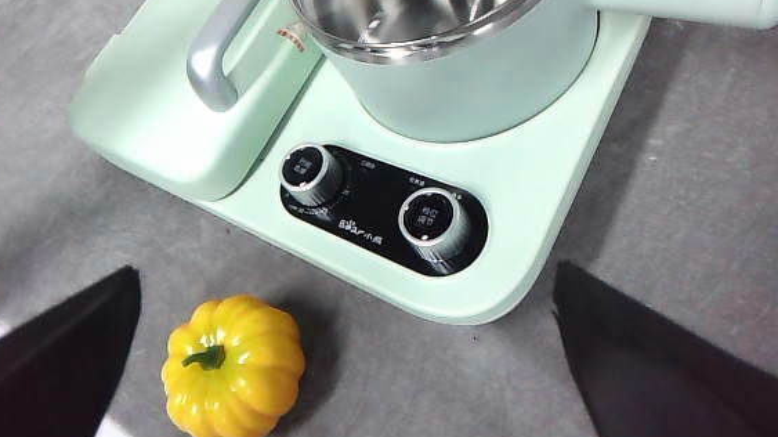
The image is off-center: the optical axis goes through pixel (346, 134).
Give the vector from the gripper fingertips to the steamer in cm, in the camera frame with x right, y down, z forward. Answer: (6.1, -6.1, 17.4)
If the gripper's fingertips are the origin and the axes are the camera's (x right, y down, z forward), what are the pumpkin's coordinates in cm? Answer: (-6.2, 9.8, 21.7)
